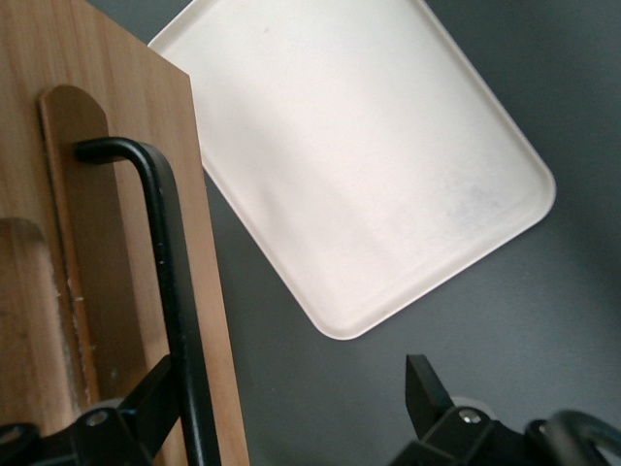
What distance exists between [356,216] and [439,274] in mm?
100

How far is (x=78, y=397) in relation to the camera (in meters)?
0.124

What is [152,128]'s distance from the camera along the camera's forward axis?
0.194 m

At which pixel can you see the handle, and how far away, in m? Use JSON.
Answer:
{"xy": [170, 292], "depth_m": 0.130}

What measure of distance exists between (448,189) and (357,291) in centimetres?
13.6

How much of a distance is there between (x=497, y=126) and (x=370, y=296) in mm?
204

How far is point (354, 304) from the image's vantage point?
388 millimetres

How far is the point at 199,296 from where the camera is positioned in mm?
206

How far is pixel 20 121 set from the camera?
4.86 inches

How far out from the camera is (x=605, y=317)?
34.5 cm

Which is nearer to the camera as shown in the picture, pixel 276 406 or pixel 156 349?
pixel 156 349

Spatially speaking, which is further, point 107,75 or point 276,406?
point 276,406

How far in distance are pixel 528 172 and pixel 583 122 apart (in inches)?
2.48

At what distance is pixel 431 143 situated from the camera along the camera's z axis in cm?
36.1

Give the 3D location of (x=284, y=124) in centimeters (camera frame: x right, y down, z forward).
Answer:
(-3.1, -11.2, 38.5)

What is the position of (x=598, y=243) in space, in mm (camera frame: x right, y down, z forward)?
(261, 9, 342)

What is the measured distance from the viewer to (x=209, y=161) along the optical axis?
40.4cm

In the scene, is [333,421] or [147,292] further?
[333,421]
